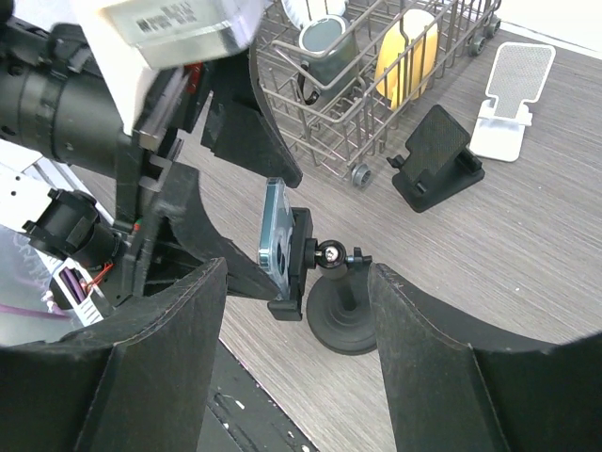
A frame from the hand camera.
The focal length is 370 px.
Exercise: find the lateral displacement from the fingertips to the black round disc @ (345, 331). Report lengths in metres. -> 0.054 m right.
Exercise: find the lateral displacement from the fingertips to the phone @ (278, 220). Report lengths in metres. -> 0.014 m left.
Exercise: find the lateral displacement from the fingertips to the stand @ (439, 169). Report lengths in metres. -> 0.168 m right.
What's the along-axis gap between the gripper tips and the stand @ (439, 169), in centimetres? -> 25.8 cm.
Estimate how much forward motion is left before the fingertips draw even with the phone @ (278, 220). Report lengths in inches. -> 3.4 in.
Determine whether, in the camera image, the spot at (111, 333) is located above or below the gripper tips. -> Below.
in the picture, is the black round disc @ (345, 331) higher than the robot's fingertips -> No.
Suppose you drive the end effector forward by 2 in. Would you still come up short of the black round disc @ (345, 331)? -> Yes.
